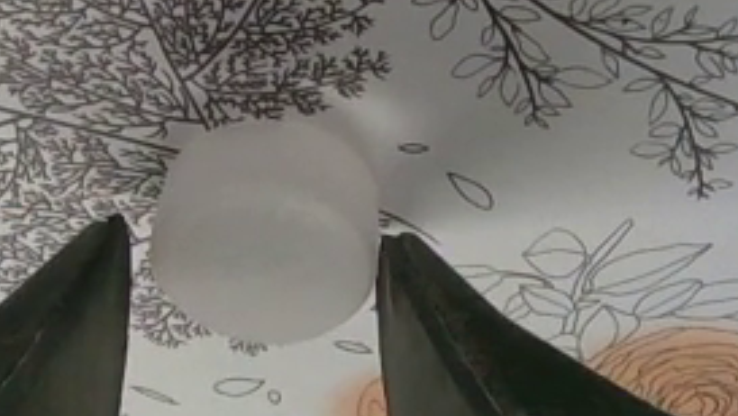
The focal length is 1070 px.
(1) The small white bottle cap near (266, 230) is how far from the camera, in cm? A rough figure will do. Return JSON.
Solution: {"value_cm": 14}
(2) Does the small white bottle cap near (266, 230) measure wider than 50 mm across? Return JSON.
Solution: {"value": false}
